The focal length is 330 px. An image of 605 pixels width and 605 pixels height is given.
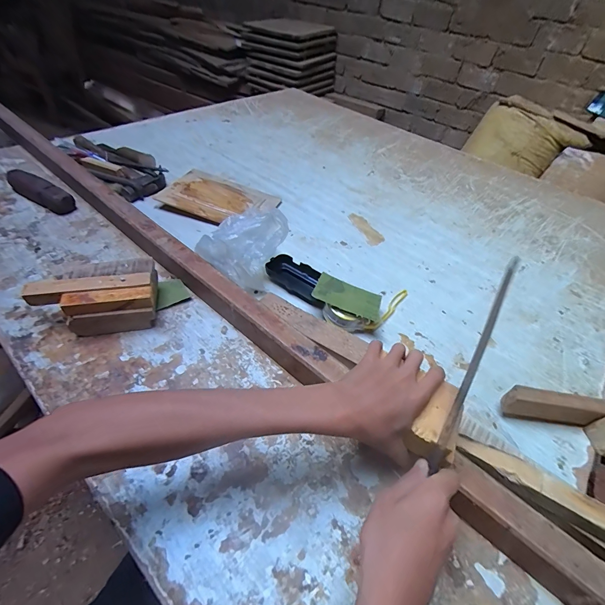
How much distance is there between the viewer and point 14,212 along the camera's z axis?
63.9cm

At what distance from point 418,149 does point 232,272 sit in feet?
2.651

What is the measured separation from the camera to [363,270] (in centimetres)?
60.2

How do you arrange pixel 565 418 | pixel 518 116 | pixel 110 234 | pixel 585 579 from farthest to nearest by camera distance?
1. pixel 518 116
2. pixel 110 234
3. pixel 565 418
4. pixel 585 579

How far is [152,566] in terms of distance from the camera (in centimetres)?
28.7

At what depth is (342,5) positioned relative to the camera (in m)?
1.837

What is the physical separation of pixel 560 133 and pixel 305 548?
1704mm

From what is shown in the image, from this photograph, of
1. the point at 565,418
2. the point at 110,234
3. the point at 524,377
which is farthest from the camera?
the point at 110,234

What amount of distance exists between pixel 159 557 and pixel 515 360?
0.507 m

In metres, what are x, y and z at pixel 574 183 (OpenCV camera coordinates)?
(1.083, -0.475, 1.296)

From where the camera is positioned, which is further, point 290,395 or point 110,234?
point 110,234

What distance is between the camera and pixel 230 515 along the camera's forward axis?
0.319m

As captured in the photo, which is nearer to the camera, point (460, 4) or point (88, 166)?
point (88, 166)

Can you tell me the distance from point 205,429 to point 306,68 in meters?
2.131

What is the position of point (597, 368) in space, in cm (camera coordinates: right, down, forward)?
(44.2, 9.9, 48.9)

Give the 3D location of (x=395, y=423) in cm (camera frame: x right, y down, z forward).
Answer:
(8.4, 11.0, 29.6)

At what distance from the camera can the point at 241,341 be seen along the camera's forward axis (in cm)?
46.3

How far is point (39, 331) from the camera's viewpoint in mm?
450

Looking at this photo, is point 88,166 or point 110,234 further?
point 88,166

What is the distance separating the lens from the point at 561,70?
4.653 ft

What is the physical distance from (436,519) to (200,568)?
0.210 meters

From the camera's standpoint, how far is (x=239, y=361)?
1.442 ft

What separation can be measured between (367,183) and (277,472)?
709 mm
